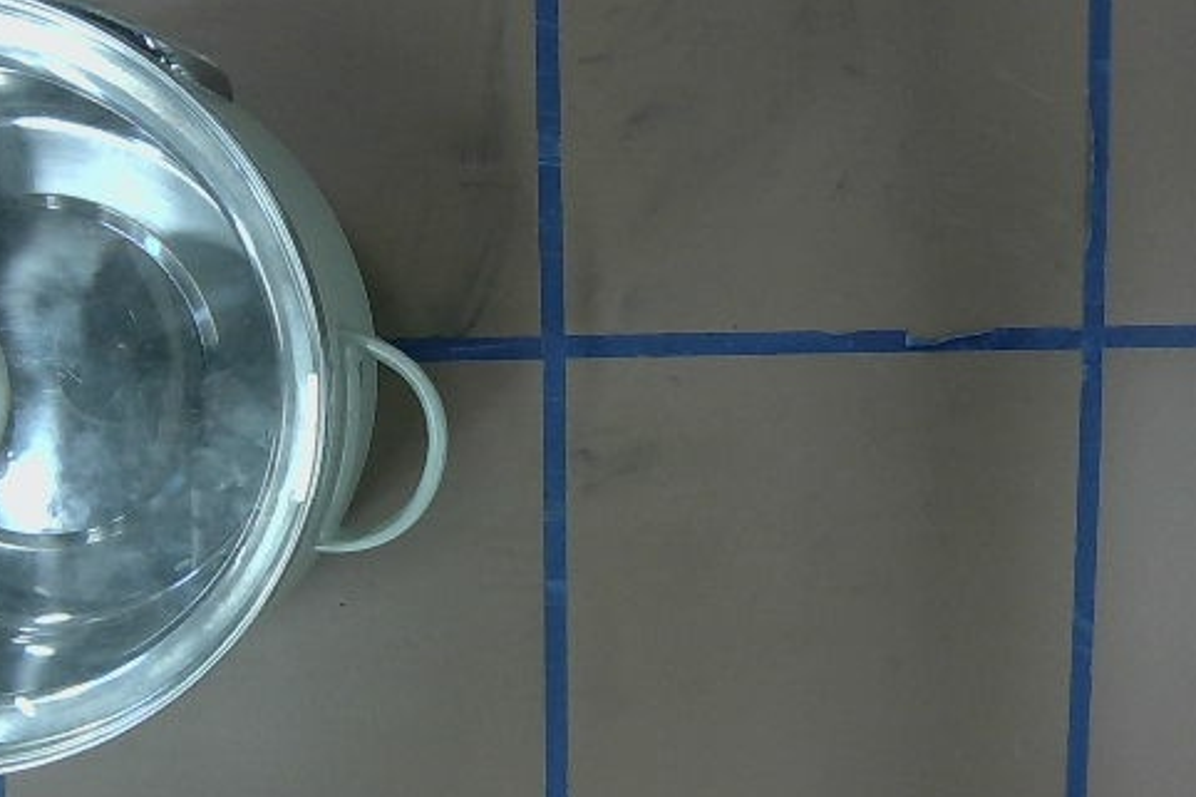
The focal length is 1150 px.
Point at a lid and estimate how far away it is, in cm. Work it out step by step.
Location: (33, 366)
Edge pixels: (35, 1), (35, 760)
Apparent size = 760 - 1 = 759 px
Actual size: about 23.0 cm
Depth = focal length * actual size / apparent size = 1150 * 23.0 / 759 = 34.8 cm
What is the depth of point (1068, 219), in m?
0.497
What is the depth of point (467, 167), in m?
0.479
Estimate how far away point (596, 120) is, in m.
0.481
